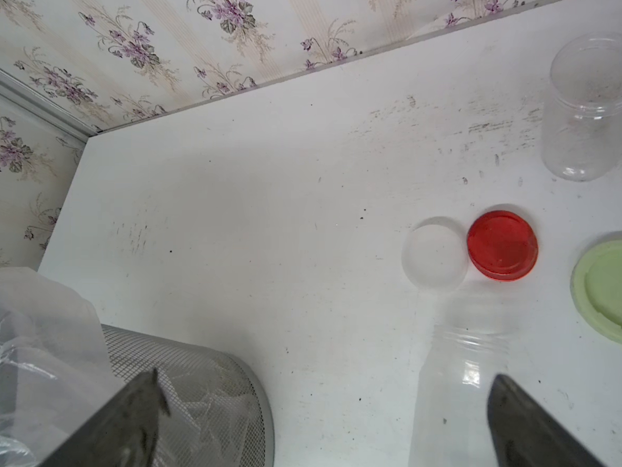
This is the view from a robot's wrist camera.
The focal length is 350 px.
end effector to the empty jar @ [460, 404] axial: 14.5 cm
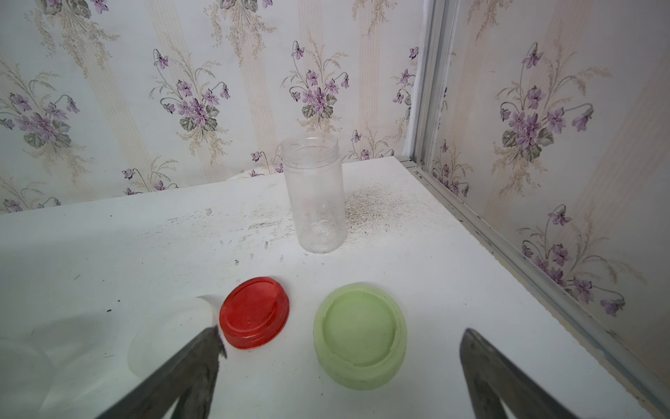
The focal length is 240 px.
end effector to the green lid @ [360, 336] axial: 7.3 cm
